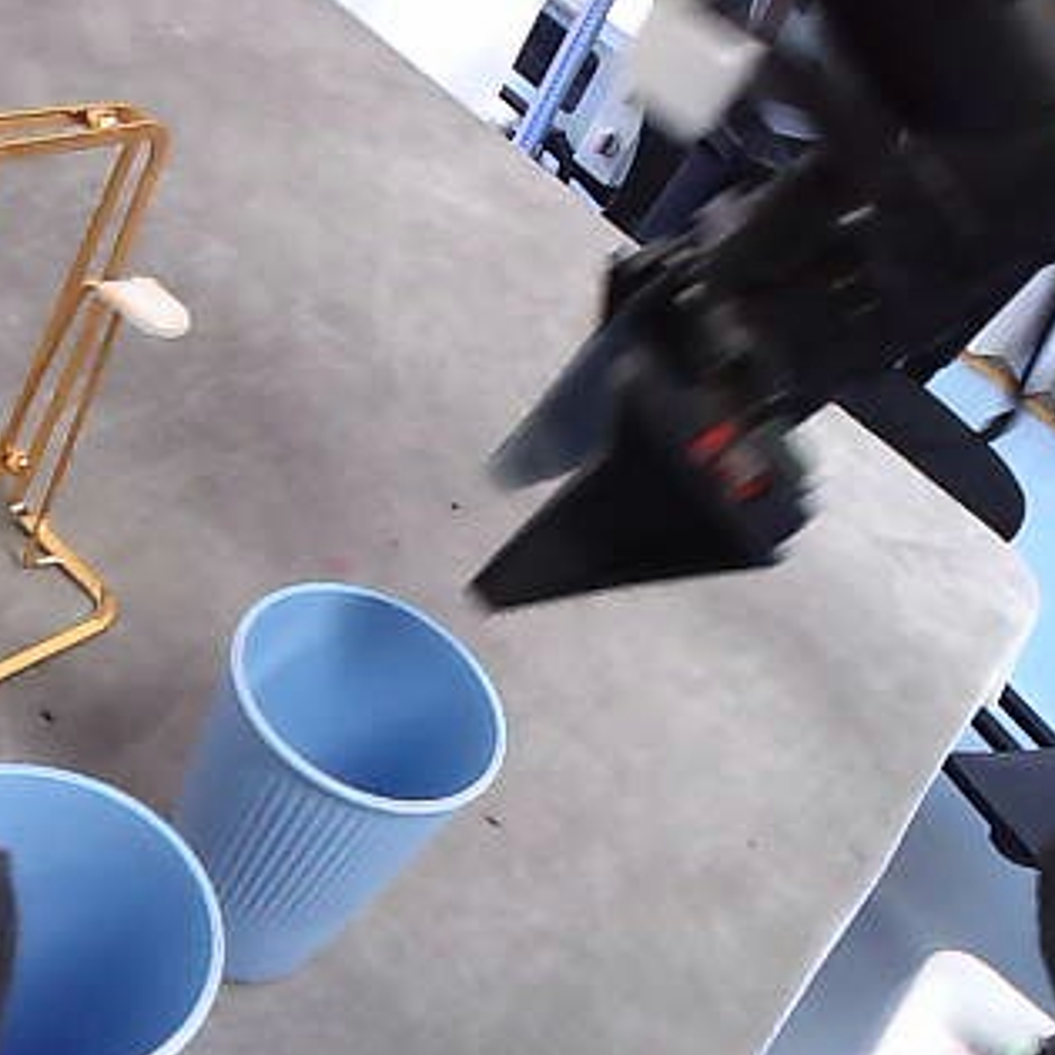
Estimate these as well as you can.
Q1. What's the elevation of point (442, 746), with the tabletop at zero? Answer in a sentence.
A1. Its height is 8.6 centimetres.

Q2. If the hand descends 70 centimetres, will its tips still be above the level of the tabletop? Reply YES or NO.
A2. NO.

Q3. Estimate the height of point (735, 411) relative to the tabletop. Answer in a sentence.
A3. Its height is 23.2 centimetres.

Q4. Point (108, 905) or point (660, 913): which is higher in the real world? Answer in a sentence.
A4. It's point (108, 905).

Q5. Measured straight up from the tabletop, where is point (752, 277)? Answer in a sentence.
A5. It's 25.8 centimetres up.

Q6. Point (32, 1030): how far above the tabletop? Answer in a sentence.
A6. It's 3.4 centimetres up.

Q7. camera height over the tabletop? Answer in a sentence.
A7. It's 38.9 centimetres up.

